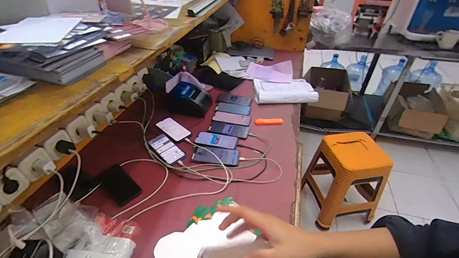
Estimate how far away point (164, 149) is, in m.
0.876
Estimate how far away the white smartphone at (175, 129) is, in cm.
96.9
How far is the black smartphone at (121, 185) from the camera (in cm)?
74.9
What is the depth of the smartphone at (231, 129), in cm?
97.5
